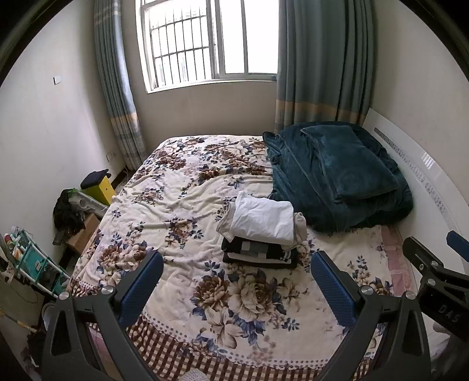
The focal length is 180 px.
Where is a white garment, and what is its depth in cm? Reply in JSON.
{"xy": [264, 220], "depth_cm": 64.2}
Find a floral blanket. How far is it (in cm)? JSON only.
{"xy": [230, 322], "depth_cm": 53.6}
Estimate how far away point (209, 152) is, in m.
1.37
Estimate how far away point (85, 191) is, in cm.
136.2
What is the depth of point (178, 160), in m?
1.33
